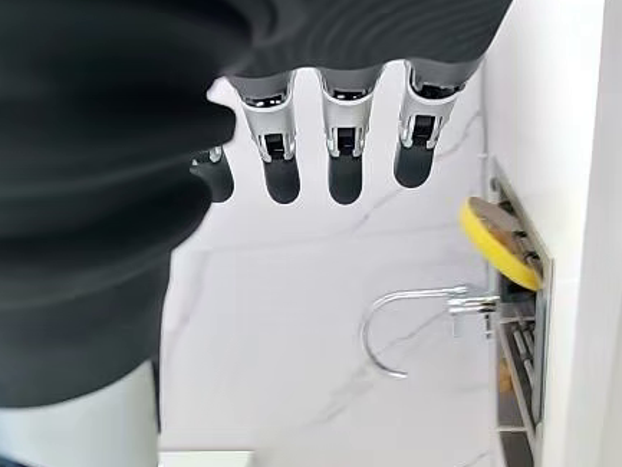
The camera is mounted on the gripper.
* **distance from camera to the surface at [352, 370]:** 49.4 in
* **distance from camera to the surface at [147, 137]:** 2.2 in
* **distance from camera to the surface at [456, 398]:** 49.6 in
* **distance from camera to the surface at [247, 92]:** 5.9 in
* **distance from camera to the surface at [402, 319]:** 45.6 in
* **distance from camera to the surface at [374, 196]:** 40.3 in
